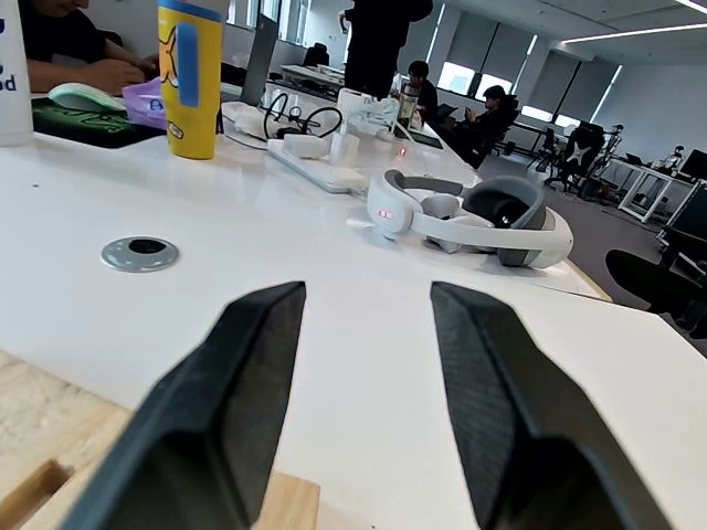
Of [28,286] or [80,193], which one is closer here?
[28,286]

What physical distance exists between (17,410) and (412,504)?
192 mm

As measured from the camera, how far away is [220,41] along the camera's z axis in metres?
0.49

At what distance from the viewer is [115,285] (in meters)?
0.26

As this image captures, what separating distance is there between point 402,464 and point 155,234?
0.30 meters

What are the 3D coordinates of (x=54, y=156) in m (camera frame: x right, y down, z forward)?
(-0.388, -0.159, 0.424)

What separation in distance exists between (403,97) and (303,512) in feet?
4.33

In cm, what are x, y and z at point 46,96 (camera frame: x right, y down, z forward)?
(-59.2, -34.9, 62.4)

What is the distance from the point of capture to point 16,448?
5.23 inches

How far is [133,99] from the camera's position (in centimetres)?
59.2

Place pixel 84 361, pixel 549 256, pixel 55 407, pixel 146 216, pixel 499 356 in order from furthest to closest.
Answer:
pixel 549 256
pixel 146 216
pixel 84 361
pixel 55 407
pixel 499 356

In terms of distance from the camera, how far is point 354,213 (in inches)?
20.61

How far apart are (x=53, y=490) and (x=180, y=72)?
0.52 meters

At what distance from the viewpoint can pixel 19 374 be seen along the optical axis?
157mm

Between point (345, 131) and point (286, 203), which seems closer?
point (286, 203)

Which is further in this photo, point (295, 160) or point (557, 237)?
point (295, 160)

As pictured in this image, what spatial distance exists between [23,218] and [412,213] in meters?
0.39

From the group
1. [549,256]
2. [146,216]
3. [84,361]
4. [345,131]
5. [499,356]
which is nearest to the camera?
[499,356]

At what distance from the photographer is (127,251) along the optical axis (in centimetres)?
29.5

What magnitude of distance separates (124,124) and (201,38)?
0.27 meters

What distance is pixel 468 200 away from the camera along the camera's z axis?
0.56m

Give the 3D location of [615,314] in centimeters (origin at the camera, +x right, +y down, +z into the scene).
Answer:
(33.4, 4.4, 43.8)

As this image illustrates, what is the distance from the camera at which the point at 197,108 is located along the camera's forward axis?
0.51 metres
